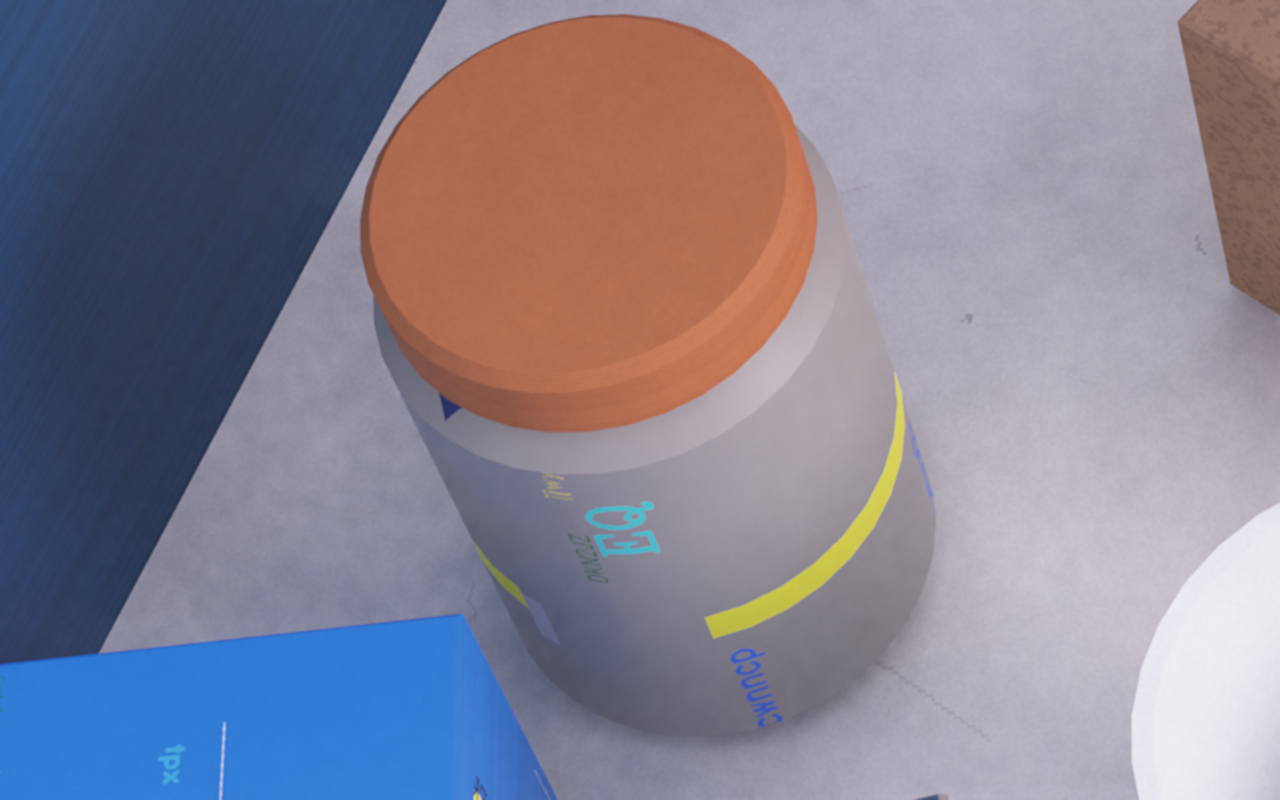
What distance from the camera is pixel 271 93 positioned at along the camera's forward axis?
30.93 inches

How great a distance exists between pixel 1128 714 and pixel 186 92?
18.4 centimetres

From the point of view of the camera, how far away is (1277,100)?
0.702m

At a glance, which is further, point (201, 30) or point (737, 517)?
point (201, 30)

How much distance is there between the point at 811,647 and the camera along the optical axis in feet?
2.374

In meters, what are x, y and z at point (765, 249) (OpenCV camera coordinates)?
(0.018, -0.022, 0.660)

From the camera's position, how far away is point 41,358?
2.421 ft

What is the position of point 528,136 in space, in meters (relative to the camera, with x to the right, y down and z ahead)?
(-0.016, -0.039, 0.680)

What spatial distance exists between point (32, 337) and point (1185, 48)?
0.187 m

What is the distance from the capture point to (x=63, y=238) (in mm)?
735

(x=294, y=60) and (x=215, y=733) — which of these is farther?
(x=294, y=60)

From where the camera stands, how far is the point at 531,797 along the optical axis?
28.48 inches

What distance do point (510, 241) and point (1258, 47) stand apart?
0.120m

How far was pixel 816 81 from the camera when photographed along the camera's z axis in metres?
0.810

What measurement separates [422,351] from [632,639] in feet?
0.234

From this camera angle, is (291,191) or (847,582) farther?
(291,191)

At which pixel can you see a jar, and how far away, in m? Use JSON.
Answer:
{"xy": [650, 372], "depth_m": 0.655}

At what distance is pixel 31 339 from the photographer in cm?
73.4
